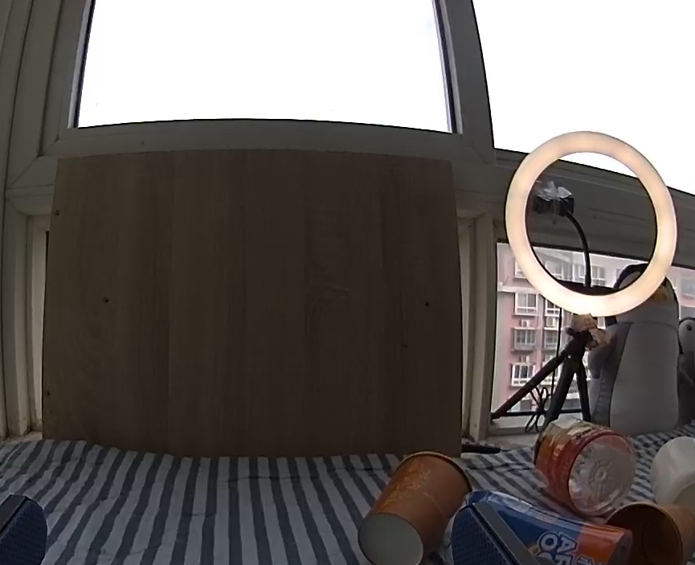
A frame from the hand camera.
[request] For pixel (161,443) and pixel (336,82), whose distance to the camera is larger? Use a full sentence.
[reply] Given pixel (161,443) and pixel (336,82), the farther one from the lens is pixel (336,82).
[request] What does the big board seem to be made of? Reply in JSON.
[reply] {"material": "wood"}
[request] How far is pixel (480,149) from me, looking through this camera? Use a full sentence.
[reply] The camera's distance to pixel (480,149) comes out to 72.8 centimeters.
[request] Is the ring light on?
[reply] Yes, the ring light is glowing.
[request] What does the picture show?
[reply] A wooden board leans against a window behind a striped cloth holding cups and containers, with a lit ring light on a tripod to the right.
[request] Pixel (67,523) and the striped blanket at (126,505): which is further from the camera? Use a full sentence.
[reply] Between pixel (67,523) and the striped blanket at (126,505), the greater distance from the camera belongs to the striped blanket at (126,505).
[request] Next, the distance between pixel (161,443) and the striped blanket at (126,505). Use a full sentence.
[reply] In the real scene, pixel (161,443) and the striped blanket at (126,505) are separated by 18.1 centimeters, point to point.
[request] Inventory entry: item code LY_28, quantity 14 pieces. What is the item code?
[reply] The item code is LY_28.
